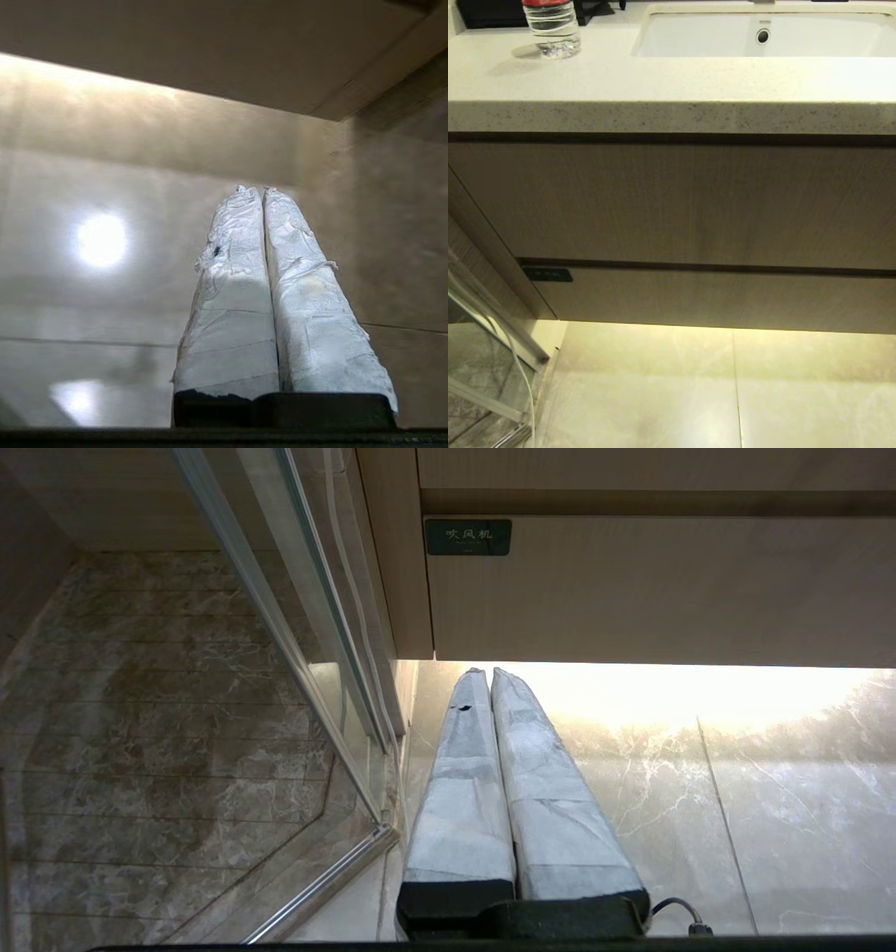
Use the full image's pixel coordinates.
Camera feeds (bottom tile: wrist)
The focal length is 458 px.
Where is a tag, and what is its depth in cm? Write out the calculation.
Position in the image: (469, 537)
Edges: (424, 537), (510, 538)
Size in pixels = sqrt((510 - 424)^2 + (538 - 537)^2) = 86 px
Actual size: about 9.6 cm
Distance = focal length * actual size / size in pixels = 458 * 9.6 / 86 = 51.1 cm
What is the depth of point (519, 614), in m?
0.62
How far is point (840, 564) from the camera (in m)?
0.55
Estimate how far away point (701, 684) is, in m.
0.94
